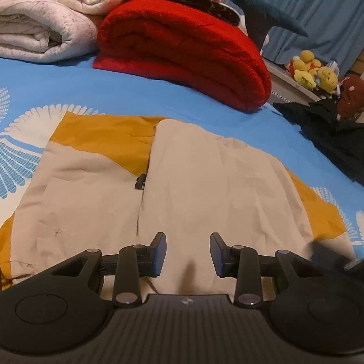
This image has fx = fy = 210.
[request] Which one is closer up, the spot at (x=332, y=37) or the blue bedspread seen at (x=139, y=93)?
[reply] the blue bedspread seen at (x=139, y=93)
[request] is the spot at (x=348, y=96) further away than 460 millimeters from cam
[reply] yes
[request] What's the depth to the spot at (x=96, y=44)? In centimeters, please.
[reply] 53.0 centimeters
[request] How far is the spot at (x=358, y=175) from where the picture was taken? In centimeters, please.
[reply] 68.9 centimeters
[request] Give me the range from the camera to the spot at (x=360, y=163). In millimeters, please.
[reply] 677 millimeters
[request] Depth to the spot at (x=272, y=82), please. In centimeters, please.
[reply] 105.1 centimeters
